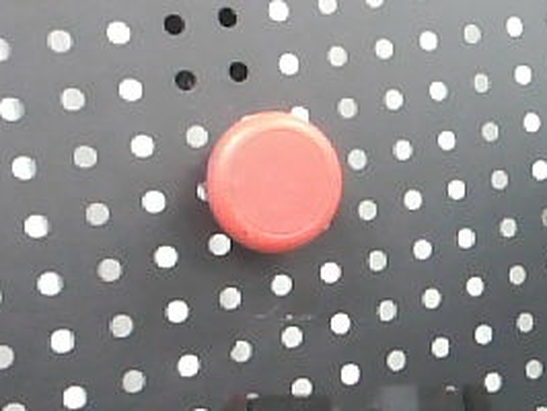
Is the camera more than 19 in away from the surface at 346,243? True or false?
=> false
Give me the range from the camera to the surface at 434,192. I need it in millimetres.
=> 321 mm
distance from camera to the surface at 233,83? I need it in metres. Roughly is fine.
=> 0.30 m
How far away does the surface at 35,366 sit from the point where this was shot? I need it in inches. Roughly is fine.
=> 11 in
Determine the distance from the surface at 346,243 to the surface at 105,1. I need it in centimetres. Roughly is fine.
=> 10 cm
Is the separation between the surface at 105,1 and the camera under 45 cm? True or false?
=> true
